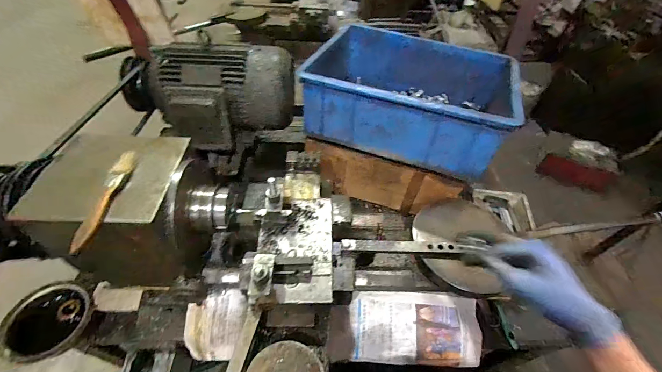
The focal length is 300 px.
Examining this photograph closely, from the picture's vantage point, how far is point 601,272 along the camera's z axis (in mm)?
1464

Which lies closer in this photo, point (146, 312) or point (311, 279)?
point (311, 279)

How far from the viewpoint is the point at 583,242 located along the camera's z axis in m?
1.499

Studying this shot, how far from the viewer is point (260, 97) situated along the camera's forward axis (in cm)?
66.8

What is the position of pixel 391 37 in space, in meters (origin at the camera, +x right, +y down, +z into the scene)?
(0.148, -0.360, 0.726)

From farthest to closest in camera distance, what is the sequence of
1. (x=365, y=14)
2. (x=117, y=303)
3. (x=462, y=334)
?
(x=365, y=14) → (x=117, y=303) → (x=462, y=334)

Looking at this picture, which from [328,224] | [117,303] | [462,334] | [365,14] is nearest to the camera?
[328,224]

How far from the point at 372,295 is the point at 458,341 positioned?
17.6 cm

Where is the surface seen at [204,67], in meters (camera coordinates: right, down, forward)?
(-0.275, -0.258, 0.652)

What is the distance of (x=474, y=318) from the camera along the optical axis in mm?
567

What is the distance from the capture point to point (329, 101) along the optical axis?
582 mm

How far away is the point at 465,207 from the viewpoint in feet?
1.937

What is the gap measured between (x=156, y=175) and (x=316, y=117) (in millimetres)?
324

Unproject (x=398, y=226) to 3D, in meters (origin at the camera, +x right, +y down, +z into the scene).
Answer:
(0.133, 0.079, 0.588)

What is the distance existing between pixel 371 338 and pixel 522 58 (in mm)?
2299

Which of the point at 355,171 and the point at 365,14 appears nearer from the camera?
the point at 355,171

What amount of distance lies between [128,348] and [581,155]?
239.0 cm

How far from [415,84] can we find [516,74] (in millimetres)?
227

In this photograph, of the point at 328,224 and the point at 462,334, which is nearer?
the point at 328,224

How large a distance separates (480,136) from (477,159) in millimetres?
55

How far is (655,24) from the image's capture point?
1458 millimetres

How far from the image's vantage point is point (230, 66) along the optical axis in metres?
0.655

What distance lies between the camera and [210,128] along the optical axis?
640mm
